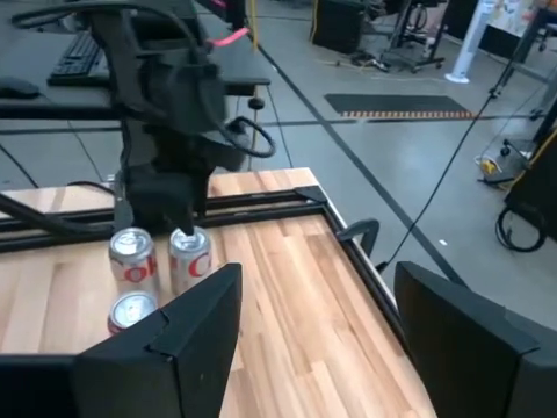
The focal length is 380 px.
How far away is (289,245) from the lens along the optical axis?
2.462 feet

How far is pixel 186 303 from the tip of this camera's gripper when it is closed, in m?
0.04

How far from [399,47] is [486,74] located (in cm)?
120.6

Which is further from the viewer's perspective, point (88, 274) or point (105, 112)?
point (105, 112)

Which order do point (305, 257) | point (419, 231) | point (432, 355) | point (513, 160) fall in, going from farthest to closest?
point (513, 160)
point (419, 231)
point (305, 257)
point (432, 355)

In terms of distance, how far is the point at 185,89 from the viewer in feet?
1.14

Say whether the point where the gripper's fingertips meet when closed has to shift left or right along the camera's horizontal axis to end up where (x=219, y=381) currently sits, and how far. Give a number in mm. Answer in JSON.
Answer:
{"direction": "left", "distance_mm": 26}

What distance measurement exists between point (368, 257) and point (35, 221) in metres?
0.61

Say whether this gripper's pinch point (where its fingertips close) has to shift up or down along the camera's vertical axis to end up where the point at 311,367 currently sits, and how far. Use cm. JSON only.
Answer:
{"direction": "down", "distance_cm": 21.6}

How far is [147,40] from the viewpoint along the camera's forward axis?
0.39 meters

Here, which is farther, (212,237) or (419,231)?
(419,231)

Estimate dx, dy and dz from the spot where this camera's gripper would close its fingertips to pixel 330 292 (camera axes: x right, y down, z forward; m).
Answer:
(0.080, 0.129, 0.562)

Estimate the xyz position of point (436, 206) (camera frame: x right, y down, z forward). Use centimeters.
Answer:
(102.7, -1.8, 240.8)

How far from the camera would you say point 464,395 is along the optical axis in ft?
0.23

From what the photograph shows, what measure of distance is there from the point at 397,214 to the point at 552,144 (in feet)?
3.10

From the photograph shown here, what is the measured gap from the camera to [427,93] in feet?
13.12

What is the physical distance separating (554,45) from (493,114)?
1.99 m

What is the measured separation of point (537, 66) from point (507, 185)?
2312 mm

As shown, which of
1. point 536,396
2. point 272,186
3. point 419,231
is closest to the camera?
point 536,396

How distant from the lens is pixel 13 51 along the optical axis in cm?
116.1

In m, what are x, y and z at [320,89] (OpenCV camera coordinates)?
(0.423, -1.179, 3.731)

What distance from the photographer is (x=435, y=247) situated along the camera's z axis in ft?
6.85

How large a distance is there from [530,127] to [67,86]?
3.95m

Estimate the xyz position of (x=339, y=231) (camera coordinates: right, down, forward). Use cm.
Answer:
(12.7, 4.7, 78.0)

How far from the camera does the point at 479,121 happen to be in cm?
358.9

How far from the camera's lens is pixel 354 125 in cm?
317.7

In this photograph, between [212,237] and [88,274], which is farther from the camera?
[212,237]
